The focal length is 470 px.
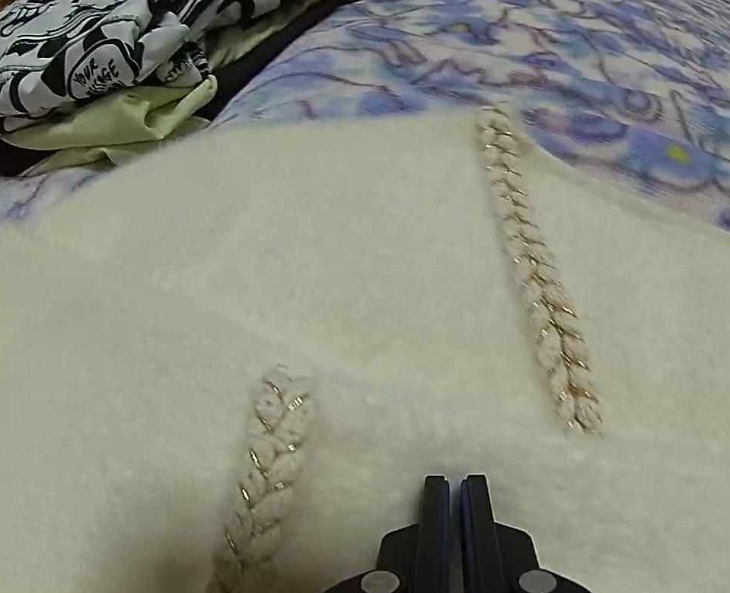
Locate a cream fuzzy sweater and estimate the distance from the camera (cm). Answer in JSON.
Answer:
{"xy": [153, 390], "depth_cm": 12.3}

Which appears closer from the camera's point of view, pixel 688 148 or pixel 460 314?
pixel 460 314

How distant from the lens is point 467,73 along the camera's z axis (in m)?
0.243

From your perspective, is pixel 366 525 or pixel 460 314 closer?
pixel 366 525

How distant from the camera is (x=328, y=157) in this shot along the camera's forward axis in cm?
19.0

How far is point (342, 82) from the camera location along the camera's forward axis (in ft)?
0.799

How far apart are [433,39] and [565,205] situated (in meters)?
0.174

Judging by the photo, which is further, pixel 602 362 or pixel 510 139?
pixel 510 139

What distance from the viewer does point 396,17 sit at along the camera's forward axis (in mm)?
309

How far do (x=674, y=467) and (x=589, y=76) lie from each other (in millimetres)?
242

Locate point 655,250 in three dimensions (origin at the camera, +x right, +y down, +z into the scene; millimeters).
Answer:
(111, -22, 158)

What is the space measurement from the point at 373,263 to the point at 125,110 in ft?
0.527

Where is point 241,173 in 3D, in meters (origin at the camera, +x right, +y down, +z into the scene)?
(-0.052, -0.052, 0.189)

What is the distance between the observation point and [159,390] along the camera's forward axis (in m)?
0.123

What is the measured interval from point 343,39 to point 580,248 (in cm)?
22.1

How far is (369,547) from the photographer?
3.98 inches

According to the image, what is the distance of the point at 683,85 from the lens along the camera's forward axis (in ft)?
0.842

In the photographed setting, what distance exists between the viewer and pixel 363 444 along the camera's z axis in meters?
0.118
